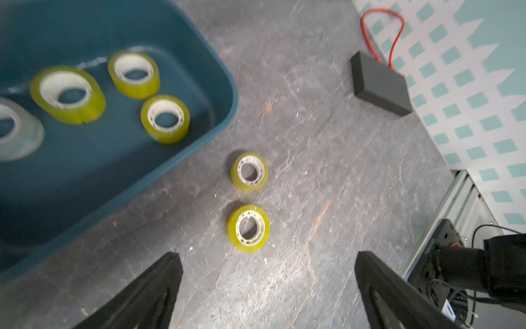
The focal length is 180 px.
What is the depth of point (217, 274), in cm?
20.1
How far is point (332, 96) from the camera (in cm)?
36.3
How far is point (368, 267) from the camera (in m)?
0.084
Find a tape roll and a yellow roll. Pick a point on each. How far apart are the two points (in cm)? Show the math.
Tape roll: pixel (59, 79), depth ~ 17.6 cm
Yellow roll: pixel (161, 104), depth ~ 20.9 cm
Offset across the image ~ 8.2 cm
Depth offset = 20.9 - 17.6 = 3.3 cm
Distance = sqrt(offset across the image**2 + depth offset**2) = sqrt(8.2**2 + 3.3**2) = 8.8 cm
